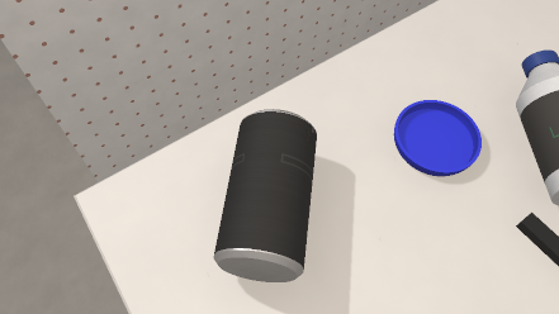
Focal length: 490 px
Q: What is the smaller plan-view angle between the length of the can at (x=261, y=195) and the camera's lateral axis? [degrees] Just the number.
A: 83
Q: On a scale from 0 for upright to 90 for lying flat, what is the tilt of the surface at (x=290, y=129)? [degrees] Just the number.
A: 70
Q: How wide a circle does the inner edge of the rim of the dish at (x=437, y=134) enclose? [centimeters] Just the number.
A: 7.0
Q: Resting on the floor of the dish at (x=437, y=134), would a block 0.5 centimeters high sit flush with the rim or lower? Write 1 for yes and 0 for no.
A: 1
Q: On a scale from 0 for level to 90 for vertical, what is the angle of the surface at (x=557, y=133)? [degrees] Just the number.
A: 53
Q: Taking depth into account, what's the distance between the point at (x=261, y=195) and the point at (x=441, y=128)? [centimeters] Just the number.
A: 20.0
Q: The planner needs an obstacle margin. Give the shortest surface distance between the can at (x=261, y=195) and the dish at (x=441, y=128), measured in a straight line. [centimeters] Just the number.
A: 7.5
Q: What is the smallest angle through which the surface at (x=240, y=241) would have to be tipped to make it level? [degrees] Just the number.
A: 24
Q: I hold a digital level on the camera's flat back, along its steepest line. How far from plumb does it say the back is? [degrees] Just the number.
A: 62
